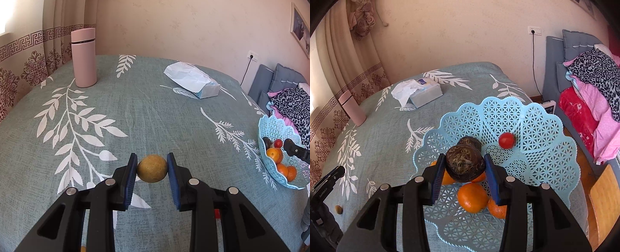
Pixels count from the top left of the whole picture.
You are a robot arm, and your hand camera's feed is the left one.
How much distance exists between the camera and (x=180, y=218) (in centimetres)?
13.5

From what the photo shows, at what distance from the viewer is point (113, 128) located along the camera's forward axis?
225 mm

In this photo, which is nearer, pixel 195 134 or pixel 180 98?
pixel 195 134

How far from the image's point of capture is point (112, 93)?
0.981ft

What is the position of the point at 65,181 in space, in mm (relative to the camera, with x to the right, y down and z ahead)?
(-123, 78, 139)

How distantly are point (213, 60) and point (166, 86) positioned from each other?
3.188 feet

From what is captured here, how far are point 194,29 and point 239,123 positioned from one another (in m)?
0.946

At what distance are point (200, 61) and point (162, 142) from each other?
1.087 meters

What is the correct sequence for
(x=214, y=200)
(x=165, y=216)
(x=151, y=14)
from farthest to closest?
(x=151, y=14)
(x=165, y=216)
(x=214, y=200)

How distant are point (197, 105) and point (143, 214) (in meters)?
0.271

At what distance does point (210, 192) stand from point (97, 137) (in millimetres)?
191

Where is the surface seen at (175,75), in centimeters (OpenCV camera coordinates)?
(5.7, -13.8, 34.3)

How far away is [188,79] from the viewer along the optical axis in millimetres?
332

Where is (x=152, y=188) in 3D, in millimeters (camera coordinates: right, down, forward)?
(-3, 83, 162)

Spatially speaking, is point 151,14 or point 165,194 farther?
point 151,14

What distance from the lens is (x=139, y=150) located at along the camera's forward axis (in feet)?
0.665

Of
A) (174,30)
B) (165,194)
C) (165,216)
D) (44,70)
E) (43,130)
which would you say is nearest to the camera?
(165,216)

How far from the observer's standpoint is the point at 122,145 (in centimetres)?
20.5

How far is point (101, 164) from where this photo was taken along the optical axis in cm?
17.2

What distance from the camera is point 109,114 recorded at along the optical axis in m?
0.250

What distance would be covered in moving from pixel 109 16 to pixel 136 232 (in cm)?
115.8

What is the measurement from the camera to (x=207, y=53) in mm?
984

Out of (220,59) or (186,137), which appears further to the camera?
(220,59)
